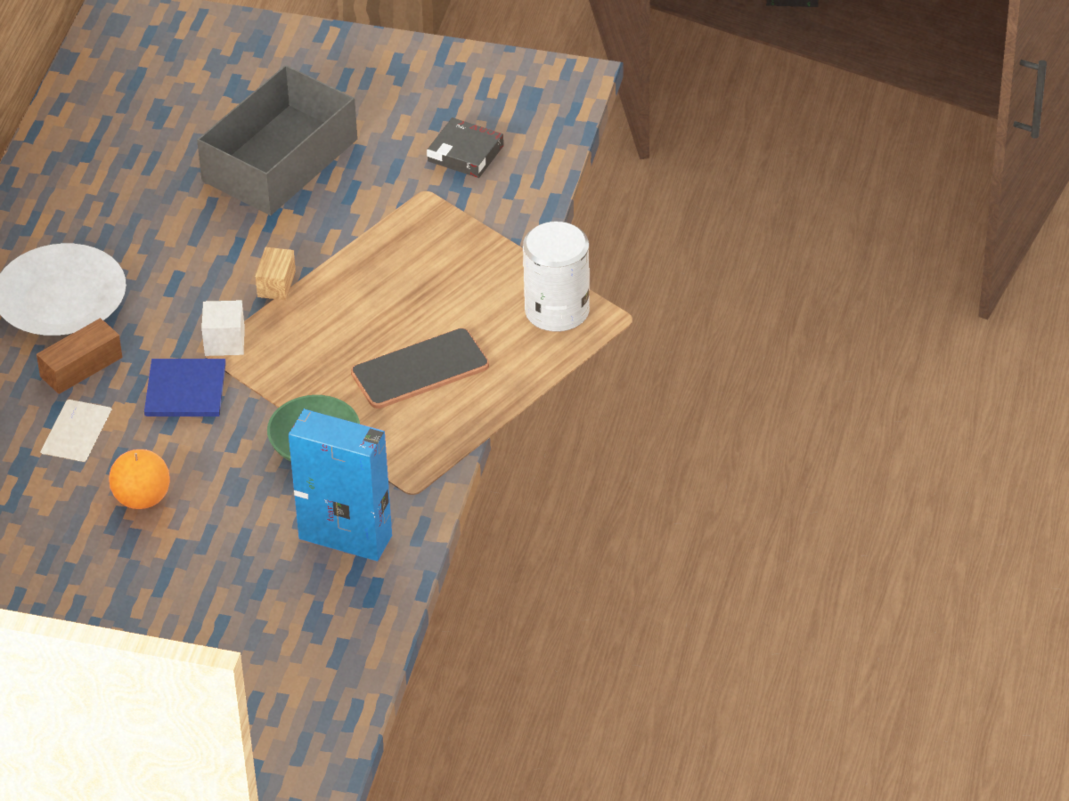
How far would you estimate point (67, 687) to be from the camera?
308.9cm

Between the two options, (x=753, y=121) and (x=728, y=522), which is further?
(x=753, y=121)

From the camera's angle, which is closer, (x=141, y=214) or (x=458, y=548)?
(x=141, y=214)

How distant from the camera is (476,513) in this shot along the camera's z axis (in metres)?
4.76

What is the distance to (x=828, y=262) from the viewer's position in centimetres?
508.7

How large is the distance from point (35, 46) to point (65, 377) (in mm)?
571

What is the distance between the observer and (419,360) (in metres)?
4.05

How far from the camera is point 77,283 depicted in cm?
415.7

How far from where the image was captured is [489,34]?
5.45 metres

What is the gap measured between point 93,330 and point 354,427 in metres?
0.44

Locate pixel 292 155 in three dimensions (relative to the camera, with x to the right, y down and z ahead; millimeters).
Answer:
(-285, -289, 4220)

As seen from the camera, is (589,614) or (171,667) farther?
(589,614)

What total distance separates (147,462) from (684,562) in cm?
103.3

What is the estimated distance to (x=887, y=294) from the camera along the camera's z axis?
5040 mm

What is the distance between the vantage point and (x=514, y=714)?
4523 millimetres

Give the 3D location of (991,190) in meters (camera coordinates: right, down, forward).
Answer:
(0.617, -0.283, 4.828)

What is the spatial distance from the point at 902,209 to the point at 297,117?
3.774 feet
